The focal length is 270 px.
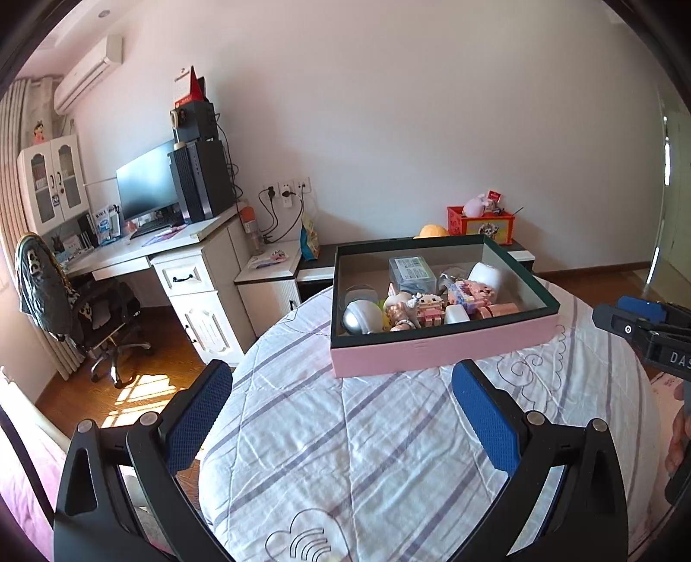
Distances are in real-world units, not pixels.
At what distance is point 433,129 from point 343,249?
1120 mm

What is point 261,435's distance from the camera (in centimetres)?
22.1

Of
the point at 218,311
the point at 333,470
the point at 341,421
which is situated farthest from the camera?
the point at 218,311

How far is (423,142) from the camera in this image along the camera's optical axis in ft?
3.889

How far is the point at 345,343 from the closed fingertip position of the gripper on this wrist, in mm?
133

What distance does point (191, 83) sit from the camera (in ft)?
2.721

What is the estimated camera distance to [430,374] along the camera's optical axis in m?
0.268

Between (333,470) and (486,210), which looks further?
(486,210)

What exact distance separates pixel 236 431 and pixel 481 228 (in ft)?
4.361

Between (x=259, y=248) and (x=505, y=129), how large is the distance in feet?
5.094

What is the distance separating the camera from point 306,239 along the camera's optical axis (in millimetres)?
1273

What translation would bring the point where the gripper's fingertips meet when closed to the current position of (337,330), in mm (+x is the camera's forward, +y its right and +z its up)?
(144, -3, -13)

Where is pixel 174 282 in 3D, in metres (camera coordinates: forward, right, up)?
(1.008, -0.728, 0.011)

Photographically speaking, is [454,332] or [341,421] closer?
[341,421]

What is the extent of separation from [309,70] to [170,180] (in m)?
0.930

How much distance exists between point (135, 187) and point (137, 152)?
1.010 feet

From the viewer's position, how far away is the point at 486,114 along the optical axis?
1.069 metres

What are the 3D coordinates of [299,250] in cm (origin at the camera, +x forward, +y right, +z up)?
(132.9, -20.5, 17.6)

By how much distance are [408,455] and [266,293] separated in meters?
1.092

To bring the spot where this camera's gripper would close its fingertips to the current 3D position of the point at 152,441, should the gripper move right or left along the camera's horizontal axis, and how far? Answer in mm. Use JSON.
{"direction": "left", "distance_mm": 53}

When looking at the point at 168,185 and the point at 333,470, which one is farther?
the point at 168,185

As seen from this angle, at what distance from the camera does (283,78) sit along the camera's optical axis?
1.040m

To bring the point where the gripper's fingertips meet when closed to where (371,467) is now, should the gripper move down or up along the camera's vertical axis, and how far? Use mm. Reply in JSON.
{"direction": "down", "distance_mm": 119}

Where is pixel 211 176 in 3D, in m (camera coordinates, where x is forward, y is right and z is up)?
(1.064, -0.596, 0.503)

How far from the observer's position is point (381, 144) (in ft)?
3.957

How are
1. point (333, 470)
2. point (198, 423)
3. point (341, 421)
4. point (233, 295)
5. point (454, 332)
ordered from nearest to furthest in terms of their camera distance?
1. point (198, 423)
2. point (333, 470)
3. point (341, 421)
4. point (454, 332)
5. point (233, 295)

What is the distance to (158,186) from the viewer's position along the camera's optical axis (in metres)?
1.160
